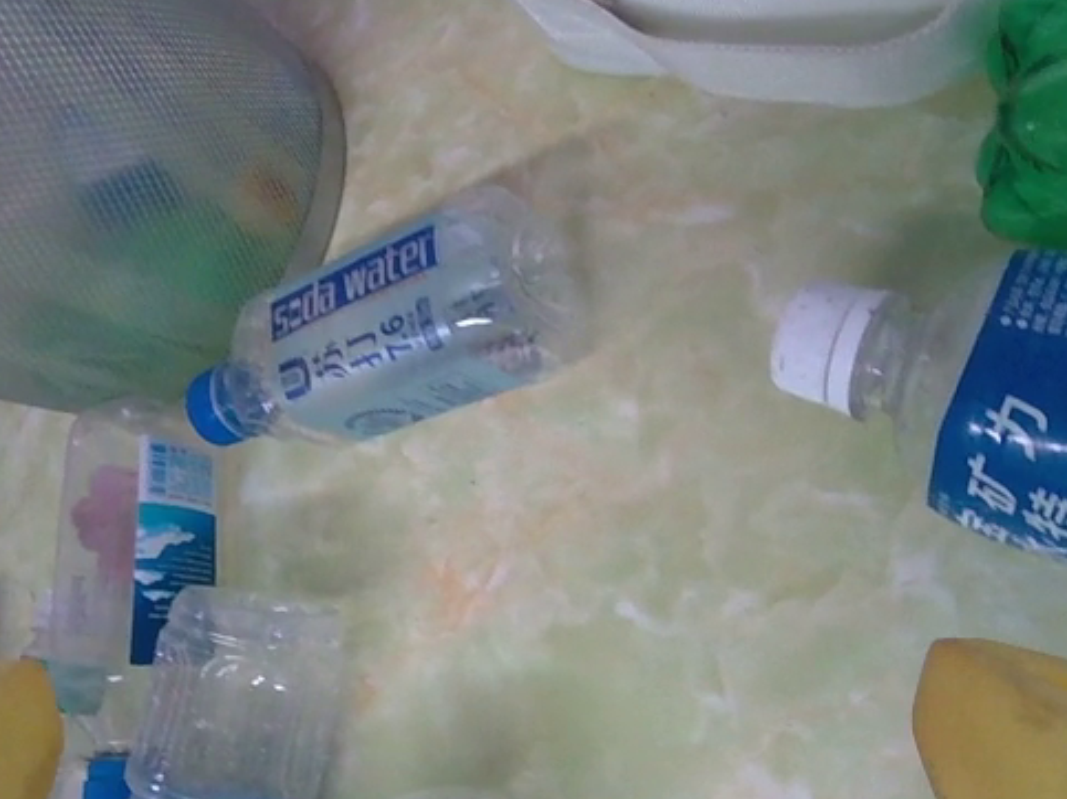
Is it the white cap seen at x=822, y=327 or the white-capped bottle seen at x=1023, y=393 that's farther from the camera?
The white cap
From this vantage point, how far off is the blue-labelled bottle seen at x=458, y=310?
Around 26.2 centimeters
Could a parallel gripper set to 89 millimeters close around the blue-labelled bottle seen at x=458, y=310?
Yes
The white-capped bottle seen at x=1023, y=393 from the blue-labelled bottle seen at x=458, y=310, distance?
Around 14.9 centimeters
